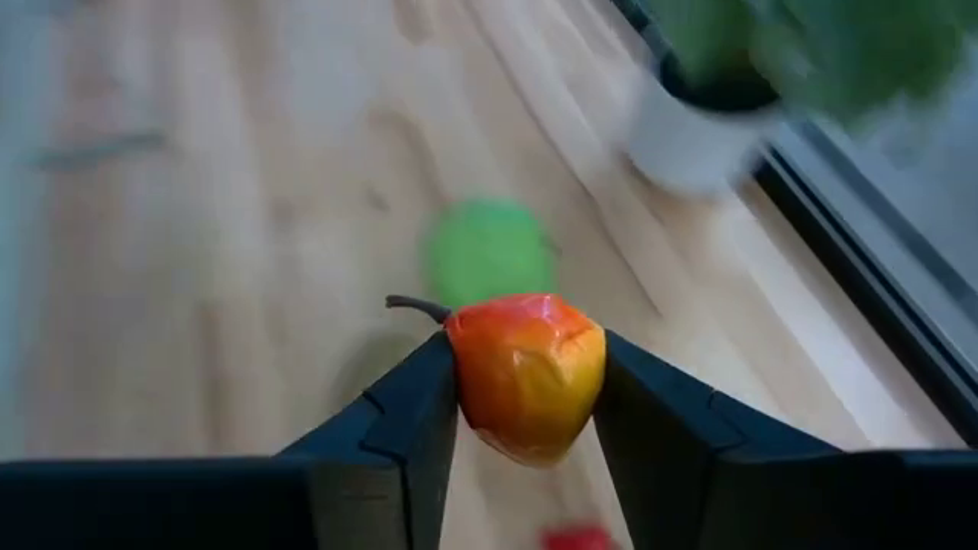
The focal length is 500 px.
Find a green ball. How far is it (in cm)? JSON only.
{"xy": [491, 257], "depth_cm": 25.3}
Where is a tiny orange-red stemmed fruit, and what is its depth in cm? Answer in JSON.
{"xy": [527, 344], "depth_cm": 8.7}
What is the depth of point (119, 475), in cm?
3.4
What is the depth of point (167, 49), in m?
0.44
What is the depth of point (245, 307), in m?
0.31
